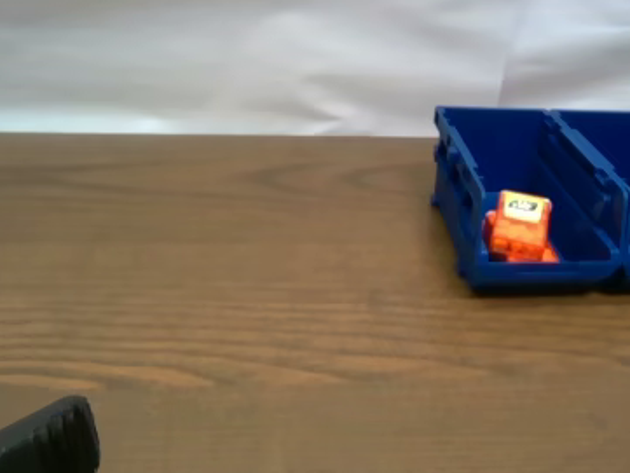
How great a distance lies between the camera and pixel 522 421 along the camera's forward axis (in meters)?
0.30

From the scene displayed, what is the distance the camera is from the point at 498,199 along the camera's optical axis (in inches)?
16.51

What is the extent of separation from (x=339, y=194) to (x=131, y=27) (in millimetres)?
261

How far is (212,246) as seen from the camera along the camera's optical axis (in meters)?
0.44

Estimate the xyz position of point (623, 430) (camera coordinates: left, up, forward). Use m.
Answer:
(-0.167, -0.104, 0.293)

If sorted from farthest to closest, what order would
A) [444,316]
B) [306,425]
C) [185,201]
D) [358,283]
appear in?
[185,201]
[358,283]
[444,316]
[306,425]

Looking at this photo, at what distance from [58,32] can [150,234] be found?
25.3 cm

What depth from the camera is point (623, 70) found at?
0.57m

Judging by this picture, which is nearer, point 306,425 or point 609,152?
point 306,425

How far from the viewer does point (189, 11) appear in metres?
0.54

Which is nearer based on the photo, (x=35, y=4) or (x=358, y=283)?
(x=358, y=283)

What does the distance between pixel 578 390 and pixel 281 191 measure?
29.7cm

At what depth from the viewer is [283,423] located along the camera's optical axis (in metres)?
0.30

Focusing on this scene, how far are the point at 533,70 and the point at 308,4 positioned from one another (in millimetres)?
240

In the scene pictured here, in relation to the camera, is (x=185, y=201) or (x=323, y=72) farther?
(x=323, y=72)

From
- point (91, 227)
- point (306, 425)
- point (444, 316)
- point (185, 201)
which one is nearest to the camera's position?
point (306, 425)

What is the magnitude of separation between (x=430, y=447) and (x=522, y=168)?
0.29 meters

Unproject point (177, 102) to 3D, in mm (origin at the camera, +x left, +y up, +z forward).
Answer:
(141, 140, 597)

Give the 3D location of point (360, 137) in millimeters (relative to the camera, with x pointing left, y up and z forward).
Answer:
(-51, 109, 614)

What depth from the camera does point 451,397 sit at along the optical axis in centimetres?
31.4

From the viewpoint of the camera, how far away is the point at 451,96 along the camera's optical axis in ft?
1.92

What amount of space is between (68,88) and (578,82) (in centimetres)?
52.8

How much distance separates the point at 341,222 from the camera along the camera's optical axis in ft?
1.53
